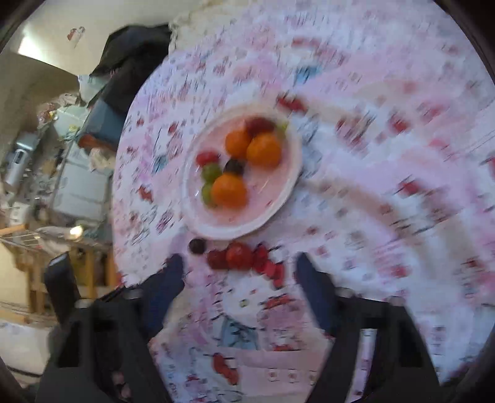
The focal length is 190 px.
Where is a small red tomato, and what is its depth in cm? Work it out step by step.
Position in the image: (207, 157)
Endpoints: (195, 161), (219, 154)
Apparent span = √((219 − 195)² + (161 − 154)²) = 25 px
Actual span ≈ 3.8 cm
Distance from the camera = focal length × actual span ÷ apparent span = 190 × 3.8 ÷ 25 = 28.9 cm
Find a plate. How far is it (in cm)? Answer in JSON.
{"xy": [269, 189], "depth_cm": 22.7}
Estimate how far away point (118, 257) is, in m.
0.396
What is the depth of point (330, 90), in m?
0.188
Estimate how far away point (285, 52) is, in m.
0.248
